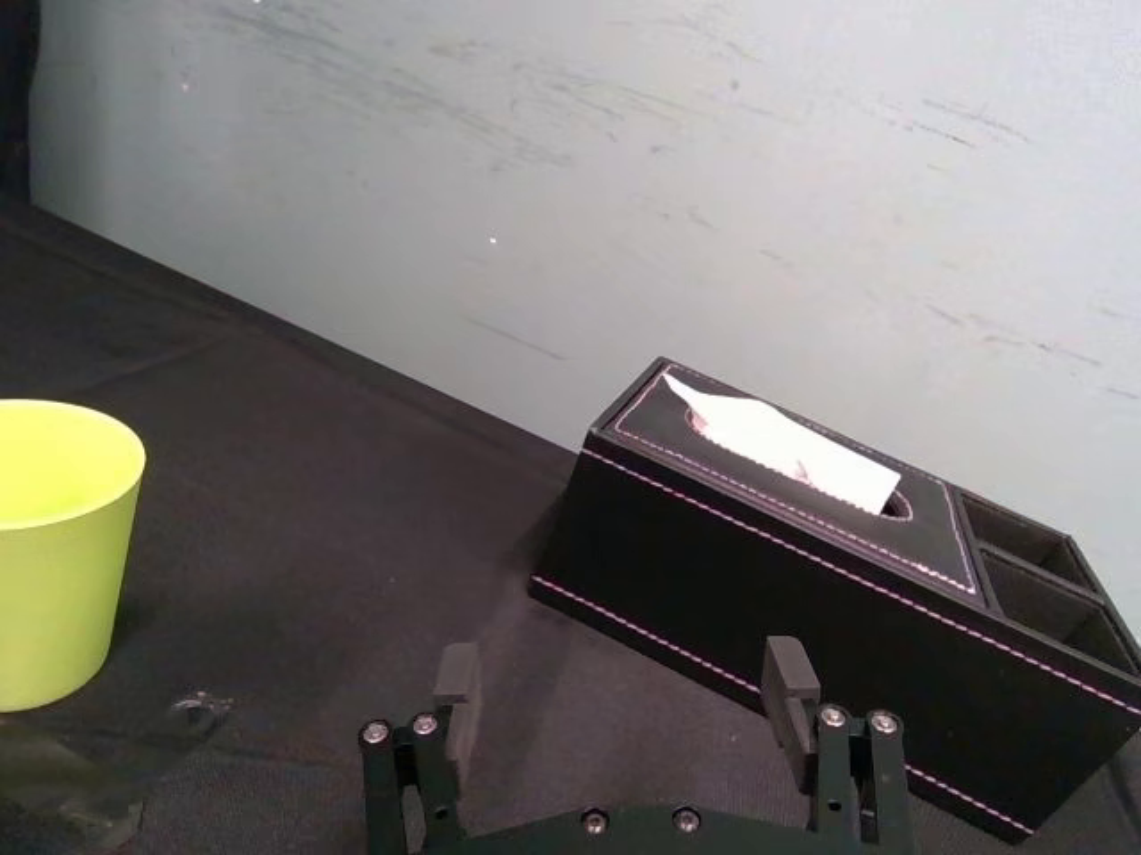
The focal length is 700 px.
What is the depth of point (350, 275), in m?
0.784
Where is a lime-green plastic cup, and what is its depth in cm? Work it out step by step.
Pixel: (73, 462)
Endpoints: (73, 407), (73, 692)
Apparent size = 692 - 407 = 285 px
Actual size ≈ 9.2 cm
Distance from the camera = focal length · actual size / apparent size = 700 · 9.2 / 285 = 22.6 cm
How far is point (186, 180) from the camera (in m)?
0.813
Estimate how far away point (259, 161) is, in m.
0.773
